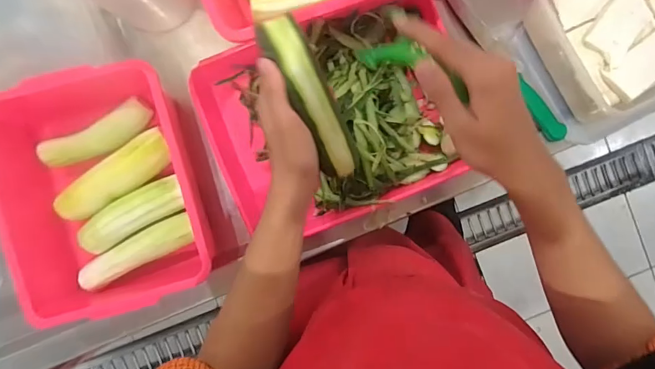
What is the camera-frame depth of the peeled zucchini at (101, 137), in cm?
57.6
